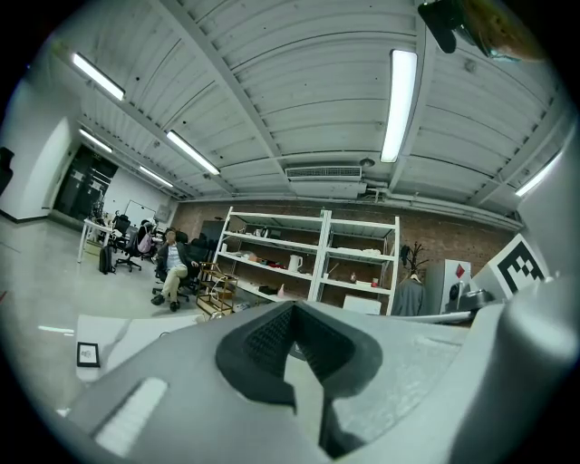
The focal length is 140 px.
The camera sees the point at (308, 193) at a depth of 8.4 feet.
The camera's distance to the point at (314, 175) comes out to 6.7 feet.
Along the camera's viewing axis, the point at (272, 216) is 7.2 feet out.
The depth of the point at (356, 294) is 6.4 feet.
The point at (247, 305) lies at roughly 7.1 feet from the camera.
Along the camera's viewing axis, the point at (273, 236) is 7.0 feet out.
